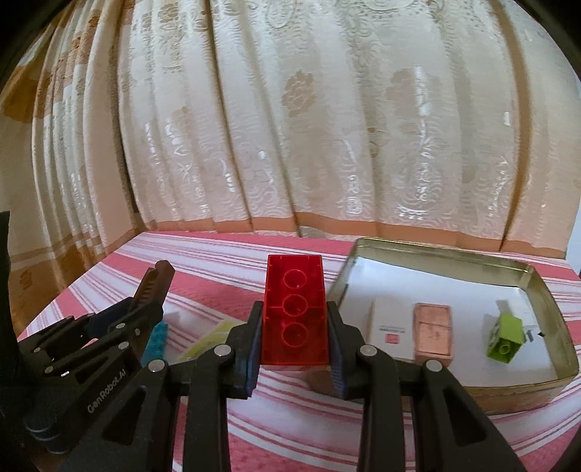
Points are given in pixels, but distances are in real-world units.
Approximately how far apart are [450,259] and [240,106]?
0.394m

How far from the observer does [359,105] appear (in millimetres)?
271

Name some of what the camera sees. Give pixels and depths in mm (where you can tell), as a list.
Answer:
- translucent red brick (293, 312): 109 mm
- comb (154, 281): 164 mm
- gold metal tin (537, 287)
- copper-coloured block (434, 332): 170 mm
- green brick (505, 336)
- white box (390, 327): 178 mm

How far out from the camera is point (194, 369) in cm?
6.5

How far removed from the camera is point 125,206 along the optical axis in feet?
1.663

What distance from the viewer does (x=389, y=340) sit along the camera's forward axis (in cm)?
16.6

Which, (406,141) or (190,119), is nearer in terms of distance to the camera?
(406,141)

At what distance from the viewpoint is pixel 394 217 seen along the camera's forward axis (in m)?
0.357

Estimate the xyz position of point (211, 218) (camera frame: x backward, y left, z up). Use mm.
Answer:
(-476, 183, 72)

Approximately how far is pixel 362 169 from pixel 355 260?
14.5 centimetres

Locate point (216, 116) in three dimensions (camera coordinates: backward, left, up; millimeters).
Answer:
(-330, 137, 238)

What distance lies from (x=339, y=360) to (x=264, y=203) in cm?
35.9

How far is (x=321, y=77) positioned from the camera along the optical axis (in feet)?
0.843

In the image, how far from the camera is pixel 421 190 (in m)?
0.312

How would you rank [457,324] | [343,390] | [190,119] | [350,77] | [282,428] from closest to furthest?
[343,390]
[282,428]
[457,324]
[350,77]
[190,119]

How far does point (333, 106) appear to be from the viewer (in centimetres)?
27.8

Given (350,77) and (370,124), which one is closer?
(350,77)

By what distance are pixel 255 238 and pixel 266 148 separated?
0.575ft
